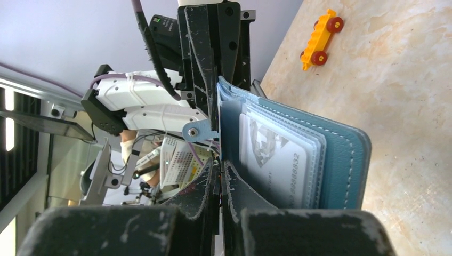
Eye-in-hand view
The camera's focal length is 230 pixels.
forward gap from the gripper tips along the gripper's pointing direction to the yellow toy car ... 344 mm
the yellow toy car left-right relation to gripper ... Right
